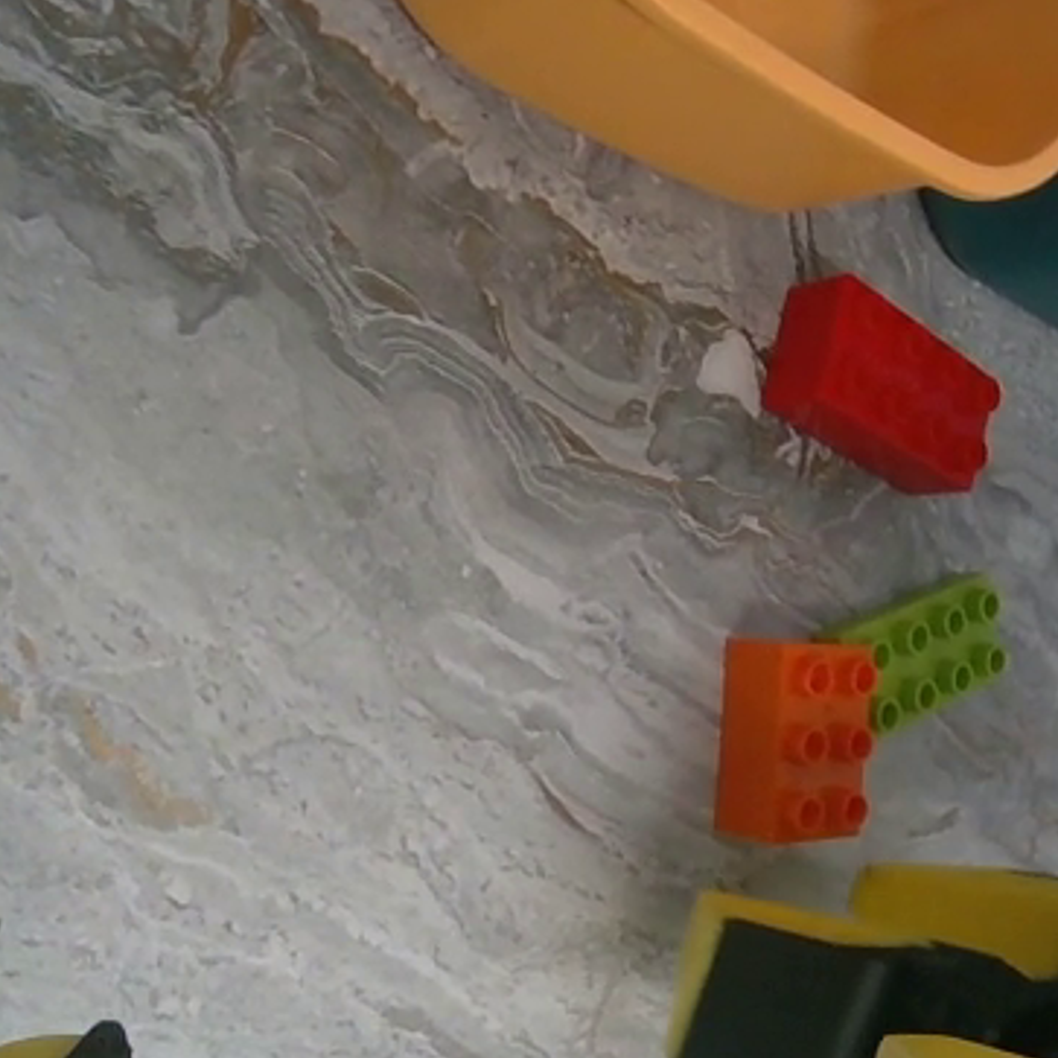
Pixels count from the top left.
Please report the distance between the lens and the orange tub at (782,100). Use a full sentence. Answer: From the look of it, the orange tub at (782,100) is 19.4 cm from the camera.
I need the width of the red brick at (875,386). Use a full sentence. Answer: The red brick at (875,386) measures 3.5 cm across.
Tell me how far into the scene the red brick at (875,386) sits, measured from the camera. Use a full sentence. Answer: From the look of it, the red brick at (875,386) is 27.3 cm from the camera.
